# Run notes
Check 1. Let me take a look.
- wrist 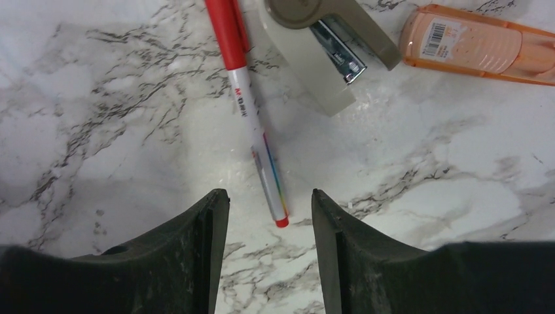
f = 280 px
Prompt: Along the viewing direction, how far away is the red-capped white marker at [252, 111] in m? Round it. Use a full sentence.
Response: The picture puts the red-capped white marker at [252, 111] at a depth of 0.15 m.

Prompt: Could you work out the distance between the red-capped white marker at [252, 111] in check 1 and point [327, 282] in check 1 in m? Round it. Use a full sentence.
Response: Measured point to point, the red-capped white marker at [252, 111] in check 1 and point [327, 282] in check 1 are 0.09 m apart.

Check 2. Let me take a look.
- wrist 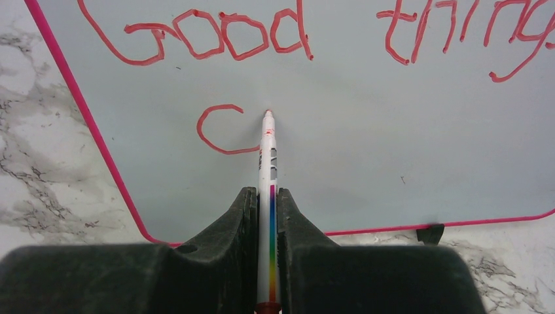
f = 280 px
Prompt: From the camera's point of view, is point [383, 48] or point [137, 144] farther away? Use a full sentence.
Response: For point [137, 144] versus point [383, 48], the deeper object is point [137, 144].

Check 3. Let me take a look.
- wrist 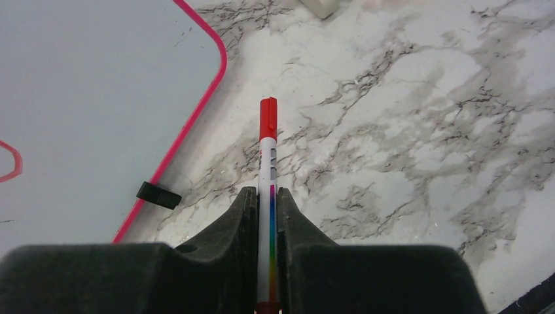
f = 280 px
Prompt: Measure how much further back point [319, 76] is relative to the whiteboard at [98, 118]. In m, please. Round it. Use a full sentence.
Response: Measured from the camera, point [319, 76] sits behind the whiteboard at [98, 118] by 0.07 m.

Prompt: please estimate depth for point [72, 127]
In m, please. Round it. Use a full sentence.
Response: As far as I can tell, point [72, 127] is 0.18 m from the camera.

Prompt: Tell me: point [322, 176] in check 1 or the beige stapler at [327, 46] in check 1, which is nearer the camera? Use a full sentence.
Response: In the depth comparison of point [322, 176] in check 1 and the beige stapler at [327, 46] in check 1, the closer one is the beige stapler at [327, 46] in check 1.

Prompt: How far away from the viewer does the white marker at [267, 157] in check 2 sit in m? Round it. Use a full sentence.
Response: As far as I can tell, the white marker at [267, 157] in check 2 is 0.16 m from the camera.

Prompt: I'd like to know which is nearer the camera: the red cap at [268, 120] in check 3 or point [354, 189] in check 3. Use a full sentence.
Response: Depth-wise, of the red cap at [268, 120] in check 3 and point [354, 189] in check 3, the nearer is the red cap at [268, 120] in check 3.

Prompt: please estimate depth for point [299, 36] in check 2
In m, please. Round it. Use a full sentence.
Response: The camera sees point [299, 36] in check 2 at a depth of 0.16 m.

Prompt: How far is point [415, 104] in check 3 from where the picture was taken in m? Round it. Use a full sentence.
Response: Point [415, 104] in check 3 lies at roughly 0.24 m from the camera.

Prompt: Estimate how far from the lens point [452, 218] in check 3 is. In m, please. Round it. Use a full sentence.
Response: The camera's distance to point [452, 218] in check 3 comes out to 0.22 m.

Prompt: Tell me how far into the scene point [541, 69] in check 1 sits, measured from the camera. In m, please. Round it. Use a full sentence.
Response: The estimated depth of point [541, 69] in check 1 from the camera is 0.13 m.

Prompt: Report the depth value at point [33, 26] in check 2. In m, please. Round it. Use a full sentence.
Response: The camera is separated from point [33, 26] in check 2 by 0.35 m.

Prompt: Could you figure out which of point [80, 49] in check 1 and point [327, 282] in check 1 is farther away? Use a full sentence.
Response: Between point [80, 49] in check 1 and point [327, 282] in check 1, the greater distance from the camera belongs to point [80, 49] in check 1.

